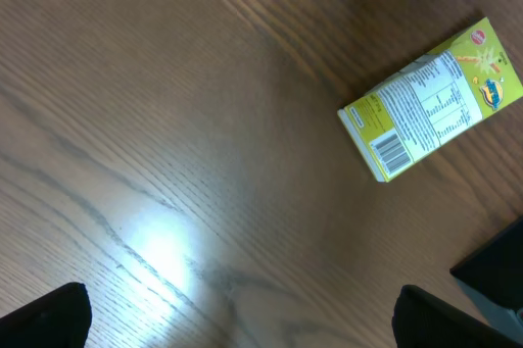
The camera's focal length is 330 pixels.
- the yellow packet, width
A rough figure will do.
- 3 inches or so.
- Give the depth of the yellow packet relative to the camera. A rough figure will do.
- About 11 inches.
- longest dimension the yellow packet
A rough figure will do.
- Around 6 inches long.
